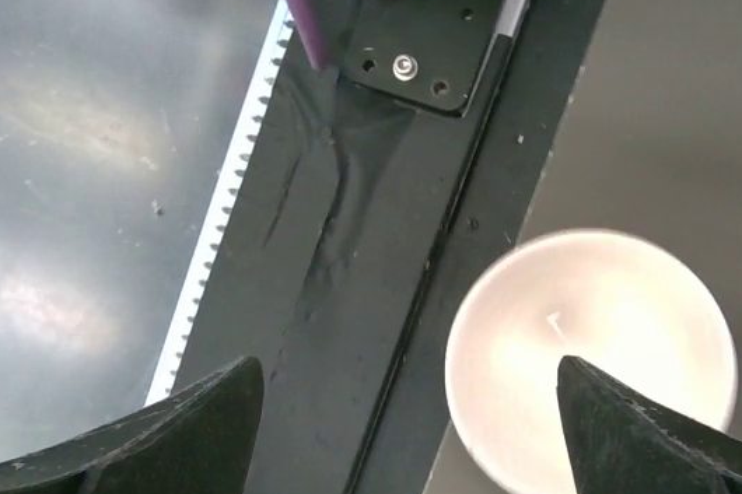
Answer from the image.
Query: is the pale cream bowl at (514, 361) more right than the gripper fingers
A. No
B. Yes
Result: B.
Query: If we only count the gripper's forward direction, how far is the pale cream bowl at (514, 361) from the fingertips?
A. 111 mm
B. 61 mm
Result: B.
